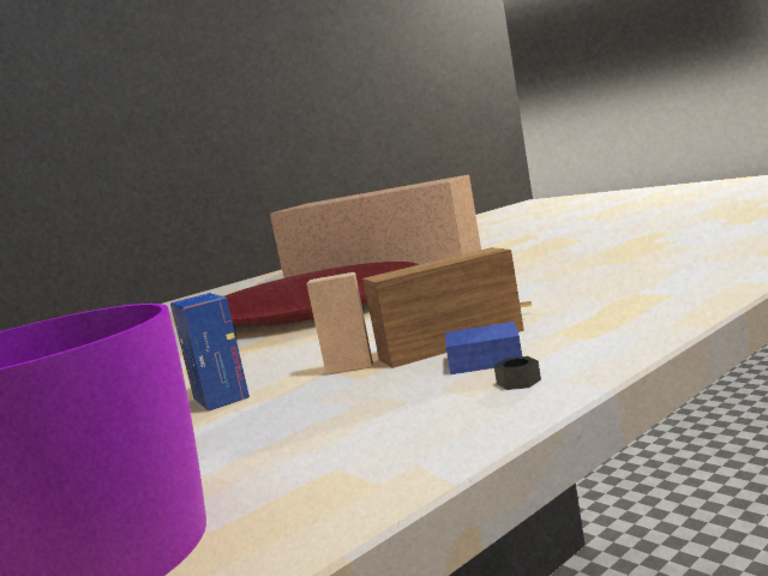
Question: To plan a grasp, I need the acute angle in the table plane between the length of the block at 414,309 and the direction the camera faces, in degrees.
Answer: 73

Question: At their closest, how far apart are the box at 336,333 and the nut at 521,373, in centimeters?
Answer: 9.5

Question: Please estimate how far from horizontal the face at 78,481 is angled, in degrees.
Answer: 86

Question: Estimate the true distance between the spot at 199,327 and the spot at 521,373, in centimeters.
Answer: 18.0

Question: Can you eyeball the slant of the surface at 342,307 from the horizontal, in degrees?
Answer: 90

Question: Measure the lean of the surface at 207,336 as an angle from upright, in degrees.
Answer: 0

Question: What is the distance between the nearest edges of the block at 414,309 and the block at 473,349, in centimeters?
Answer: 1.2

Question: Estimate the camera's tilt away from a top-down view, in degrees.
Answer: 80

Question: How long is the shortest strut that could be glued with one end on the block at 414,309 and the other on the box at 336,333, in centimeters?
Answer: 0.6

